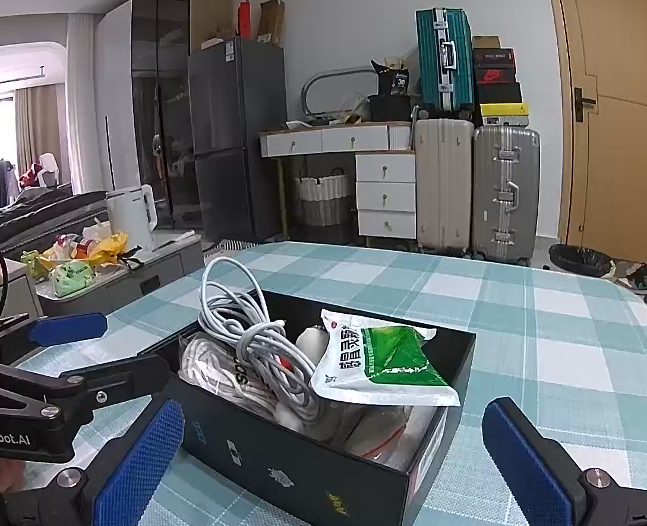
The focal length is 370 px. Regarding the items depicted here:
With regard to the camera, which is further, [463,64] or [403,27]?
[403,27]

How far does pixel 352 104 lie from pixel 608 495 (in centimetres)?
218.6

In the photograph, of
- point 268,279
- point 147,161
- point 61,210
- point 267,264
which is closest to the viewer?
point 268,279

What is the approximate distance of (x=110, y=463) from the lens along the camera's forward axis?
63 millimetres

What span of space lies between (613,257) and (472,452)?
2.401 meters

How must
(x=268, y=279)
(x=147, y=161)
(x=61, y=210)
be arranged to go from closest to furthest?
(x=268, y=279)
(x=61, y=210)
(x=147, y=161)

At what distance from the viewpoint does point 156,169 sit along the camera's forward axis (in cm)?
292.4

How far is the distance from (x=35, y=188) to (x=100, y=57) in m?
1.679

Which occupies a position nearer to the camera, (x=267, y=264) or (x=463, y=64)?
(x=267, y=264)

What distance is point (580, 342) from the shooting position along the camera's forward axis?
12.03 inches

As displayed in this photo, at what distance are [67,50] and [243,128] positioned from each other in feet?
8.064

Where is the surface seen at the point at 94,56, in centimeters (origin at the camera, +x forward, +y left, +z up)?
(280.9, 237.7, 222.5)

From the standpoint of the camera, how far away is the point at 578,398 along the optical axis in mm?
229

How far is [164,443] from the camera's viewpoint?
0.278ft

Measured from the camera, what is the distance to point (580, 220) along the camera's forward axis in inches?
73.79

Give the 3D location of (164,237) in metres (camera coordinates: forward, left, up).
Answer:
(1.253, 0.584, 0.103)

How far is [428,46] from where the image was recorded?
162.8 centimetres

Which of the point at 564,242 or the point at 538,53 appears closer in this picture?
the point at 538,53

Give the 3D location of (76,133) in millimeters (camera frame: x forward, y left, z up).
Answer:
(2899, 2471, 1371)

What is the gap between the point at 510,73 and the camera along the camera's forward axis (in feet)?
5.177

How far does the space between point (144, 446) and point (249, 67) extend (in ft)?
8.380

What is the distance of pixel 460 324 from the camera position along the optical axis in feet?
1.207

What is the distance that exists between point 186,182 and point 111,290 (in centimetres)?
212.8
